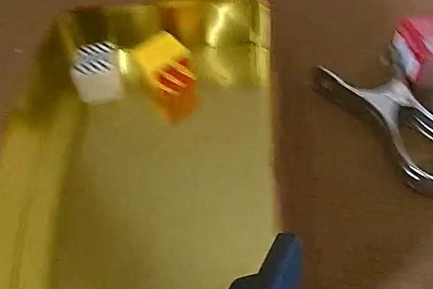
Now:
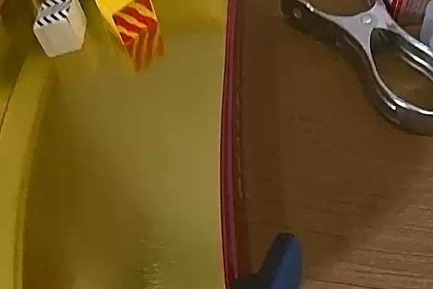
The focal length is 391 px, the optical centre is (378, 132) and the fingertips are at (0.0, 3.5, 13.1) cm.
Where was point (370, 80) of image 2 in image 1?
[391, 149]
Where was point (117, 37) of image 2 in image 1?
[155, 91]
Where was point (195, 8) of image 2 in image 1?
[228, 70]
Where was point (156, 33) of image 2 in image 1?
[192, 91]
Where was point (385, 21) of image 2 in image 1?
[404, 96]
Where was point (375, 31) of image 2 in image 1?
[395, 105]
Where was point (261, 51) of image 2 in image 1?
[292, 118]
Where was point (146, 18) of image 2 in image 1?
[185, 77]
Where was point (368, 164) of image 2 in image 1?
[387, 224]
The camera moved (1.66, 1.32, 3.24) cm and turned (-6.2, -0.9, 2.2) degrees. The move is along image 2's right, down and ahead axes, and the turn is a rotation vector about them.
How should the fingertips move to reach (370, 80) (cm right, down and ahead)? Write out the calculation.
In image 1: (391, 149)
Lens distortion: small
Without the rotation = (391, 149) rotated by (6.2, 0.9, -2.2) degrees = (397, 106)
Disparity in x = 397 − 370 = 27 px
Pixels from centre = 397 − 378 = 19 px
Depth = (focal length × move right − pixels from centre × move ahead) ÷ disparity = (391 × 1.66 − 19 × 3.24) ÷ 27 = (649.06 − 61.56) ÷ 27 = 587.5 ÷ 27 = 21.8 cm
Right of the camera = (x − centre x) × depth ÷ focal length = (370 − 378) × 21.8 ÷ 391 = -0.4 cm
Down from the camera = (y − centre y) × depth ÷ focal length = (80 − 132) × 21.8 ÷ 391 = -2.9 cm
Offset = (right, down, depth) − fingertips = (-0.4, -2.9, 21.8) − (0.0, 3.5, 13.1) = (-0.4, -6.4, 8.7) cm
If I closed now, would that point be between the fingertips? no
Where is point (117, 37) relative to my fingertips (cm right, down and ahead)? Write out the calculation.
In image 1: (155, 91)
Lens distortion: too large to triangulate
Depth by eye ≈ 20.9 cm
Right of the camera ≈ -17.2 cm
Down from the camera ≈ -6.3 cm
Offset = (right, down, depth) − fingertips = (-17.2, -6.3, 20.9) − (0.0, 3.5, 13.1) = (-17.2, -9.8, 7.8) cm
If I closed now, would that point be between the fingertips? no
